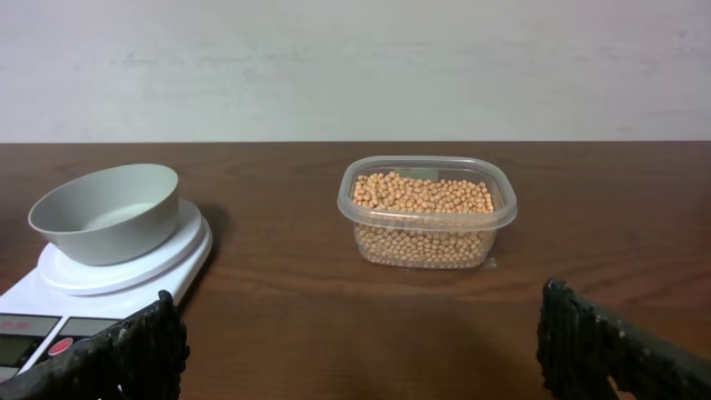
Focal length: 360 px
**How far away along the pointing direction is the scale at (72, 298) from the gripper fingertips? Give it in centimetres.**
16.7

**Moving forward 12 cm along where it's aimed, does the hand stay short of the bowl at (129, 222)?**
Yes

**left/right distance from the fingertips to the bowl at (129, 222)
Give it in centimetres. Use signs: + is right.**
-18.3

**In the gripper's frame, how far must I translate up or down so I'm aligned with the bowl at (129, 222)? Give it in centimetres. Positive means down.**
6.8

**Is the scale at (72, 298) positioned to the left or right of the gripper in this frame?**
left

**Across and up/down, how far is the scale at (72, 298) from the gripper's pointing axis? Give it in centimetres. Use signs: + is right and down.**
(-23.9, 13.3)

